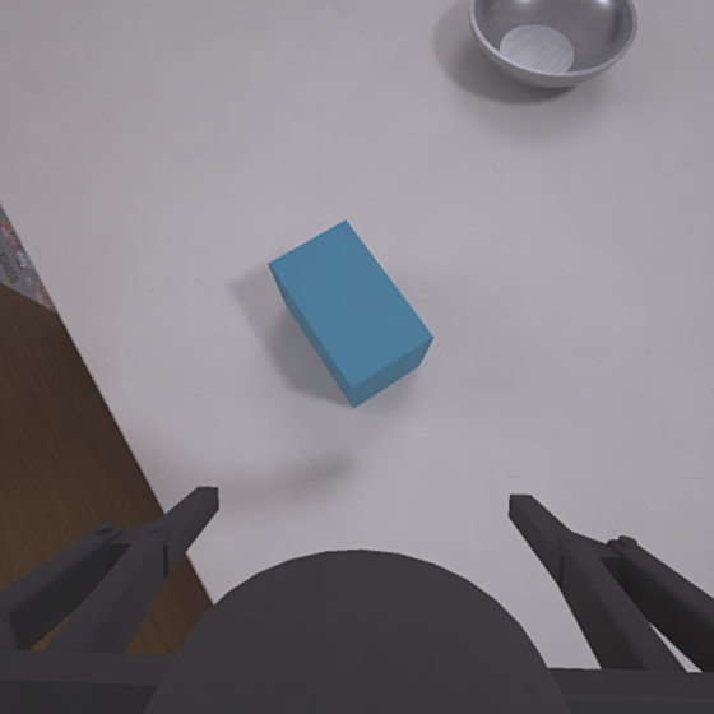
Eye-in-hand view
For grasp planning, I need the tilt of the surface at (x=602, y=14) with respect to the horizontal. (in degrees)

about 46°

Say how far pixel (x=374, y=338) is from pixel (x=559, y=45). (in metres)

about 0.33 m

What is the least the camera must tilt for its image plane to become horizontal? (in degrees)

about 17°

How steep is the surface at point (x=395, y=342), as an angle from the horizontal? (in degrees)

about 0°

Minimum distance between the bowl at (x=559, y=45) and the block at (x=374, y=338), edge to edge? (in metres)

about 0.19 m

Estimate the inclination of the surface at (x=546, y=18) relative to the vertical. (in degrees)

about 62°

